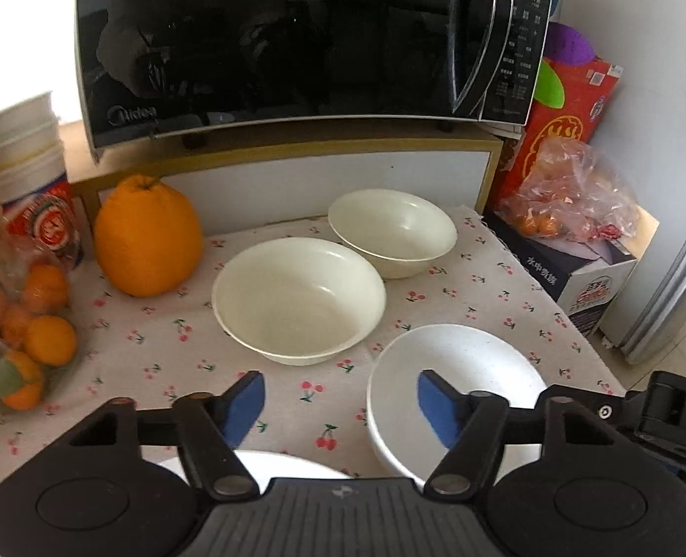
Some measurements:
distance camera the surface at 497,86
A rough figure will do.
Roughly 32 centimetres.
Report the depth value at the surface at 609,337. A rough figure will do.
67 centimetres.
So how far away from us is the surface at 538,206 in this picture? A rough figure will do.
About 54 centimetres.
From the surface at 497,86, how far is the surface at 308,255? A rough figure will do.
Just about 27 centimetres.
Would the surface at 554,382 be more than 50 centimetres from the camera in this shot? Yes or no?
No
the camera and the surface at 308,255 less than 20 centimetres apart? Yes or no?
No
